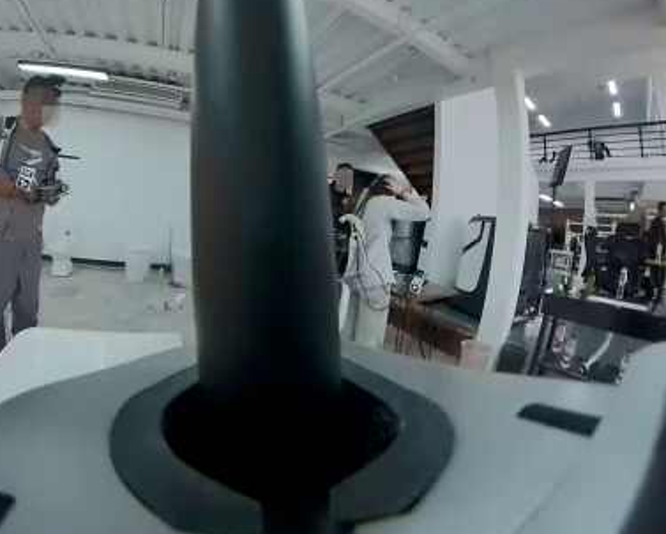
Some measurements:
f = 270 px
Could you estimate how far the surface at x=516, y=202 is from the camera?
about 2.1 meters
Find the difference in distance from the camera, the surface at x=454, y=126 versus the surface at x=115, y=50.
about 1.2 meters
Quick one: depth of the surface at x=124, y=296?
about 2.5 meters
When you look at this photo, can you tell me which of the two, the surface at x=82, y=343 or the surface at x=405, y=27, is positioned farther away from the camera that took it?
the surface at x=405, y=27
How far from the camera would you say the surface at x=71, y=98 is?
about 2.0 meters
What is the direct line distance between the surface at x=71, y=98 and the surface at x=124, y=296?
about 2.9 meters
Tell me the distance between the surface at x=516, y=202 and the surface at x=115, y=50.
about 4.1 meters
